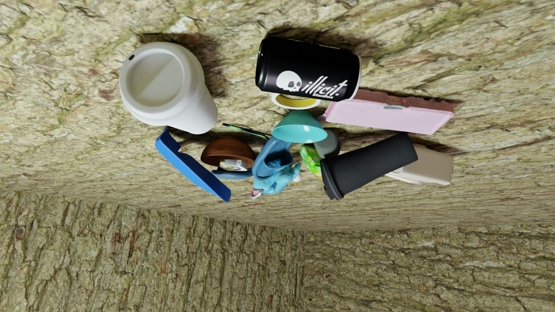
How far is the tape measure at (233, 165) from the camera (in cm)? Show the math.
Endpoints: (219, 164), (246, 165)
Physical size: about 7.1 cm
Apparent size = sqrt((246 - 219)^2 + (165 - 164)^2) = 27 px
Focal length: about 400 px
Distance from the camera = focal length * physical size / apparent size = 400 * 7.1 / 27 = 105.2 cm
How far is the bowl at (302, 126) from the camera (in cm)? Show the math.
Endpoints: (271, 133), (327, 133)
Physical size: about 12.2 cm
Apparent size = 327 - 271 = 56 px
Distance from the camera = focal length * physical size / apparent size = 400 * 12.2 / 56 = 87.1 cm
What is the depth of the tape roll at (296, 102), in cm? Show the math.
Endpoints: (271, 97), (318, 104)
Physical size: about 9.1 cm
Apparent size = sqrt((318 - 271)^2 + (104 - 97)^2) = 48 px
Distance from the camera = focal length * physical size / apparent size = 400 * 9.1 / 48 = 75.8 cm
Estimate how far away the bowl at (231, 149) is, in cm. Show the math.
Endpoints: (201, 154), (256, 156)
Physical size: about 14.5 cm
Apparent size = sqrt((256 - 201)^2 + (156 - 154)^2) = 55 px
Distance from the camera = focal length * physical size / apparent size = 400 * 14.5 / 55 = 105.5 cm
